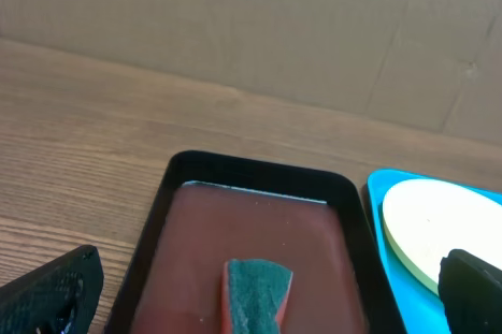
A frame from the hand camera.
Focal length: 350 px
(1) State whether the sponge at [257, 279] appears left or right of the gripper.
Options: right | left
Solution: left
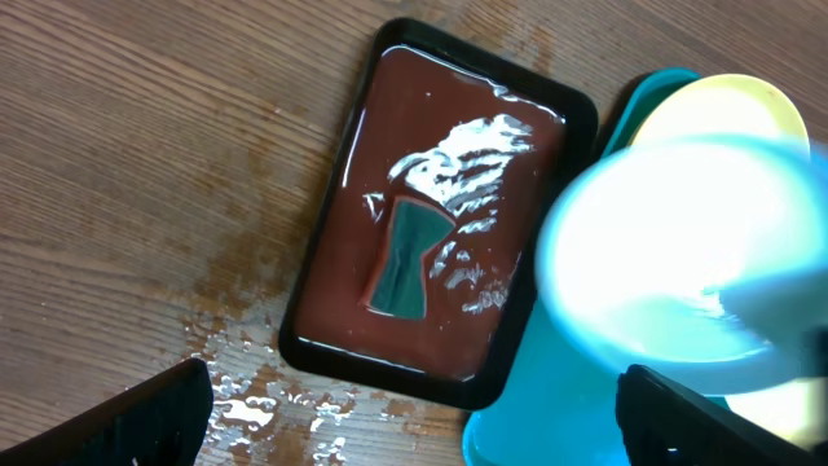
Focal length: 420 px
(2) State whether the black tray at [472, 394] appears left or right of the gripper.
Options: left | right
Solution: right
